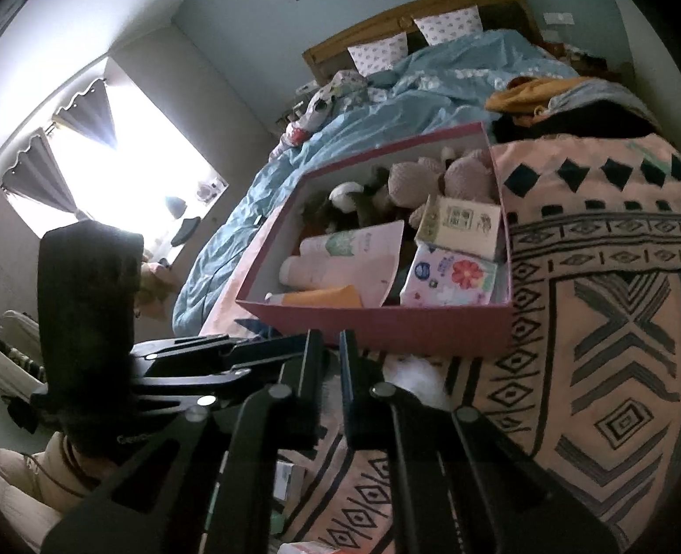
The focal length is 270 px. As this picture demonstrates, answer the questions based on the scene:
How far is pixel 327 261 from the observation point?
0.31 meters

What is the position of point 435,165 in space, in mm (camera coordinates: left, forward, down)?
(-110, 279, -127)

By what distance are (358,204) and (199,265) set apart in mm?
955

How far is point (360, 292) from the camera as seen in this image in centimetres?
26.5

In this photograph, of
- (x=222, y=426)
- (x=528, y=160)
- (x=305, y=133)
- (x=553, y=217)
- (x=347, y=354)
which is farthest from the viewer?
(x=305, y=133)

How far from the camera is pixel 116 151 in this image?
1.53m

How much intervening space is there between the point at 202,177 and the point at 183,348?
8.411 feet

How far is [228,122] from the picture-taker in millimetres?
2190

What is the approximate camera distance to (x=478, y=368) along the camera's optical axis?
21.9 cm

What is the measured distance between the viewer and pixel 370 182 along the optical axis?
32.0 cm

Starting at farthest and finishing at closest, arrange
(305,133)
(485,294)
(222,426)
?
(305,133), (485,294), (222,426)

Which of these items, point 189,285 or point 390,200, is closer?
point 390,200

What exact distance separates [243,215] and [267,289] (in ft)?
2.75

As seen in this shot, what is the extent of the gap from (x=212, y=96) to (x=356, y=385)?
2939 millimetres

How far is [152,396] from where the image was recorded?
82 mm

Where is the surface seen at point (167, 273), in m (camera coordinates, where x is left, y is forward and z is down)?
(1.341, 1.794, -0.019)

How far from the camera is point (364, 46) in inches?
53.01

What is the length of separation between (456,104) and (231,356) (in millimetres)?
979

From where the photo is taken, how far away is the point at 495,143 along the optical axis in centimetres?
51.3

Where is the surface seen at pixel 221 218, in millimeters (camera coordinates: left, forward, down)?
(1063, 2217, -521)

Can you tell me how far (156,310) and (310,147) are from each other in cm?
168.1

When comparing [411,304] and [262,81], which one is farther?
[262,81]

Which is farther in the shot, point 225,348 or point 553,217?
point 553,217
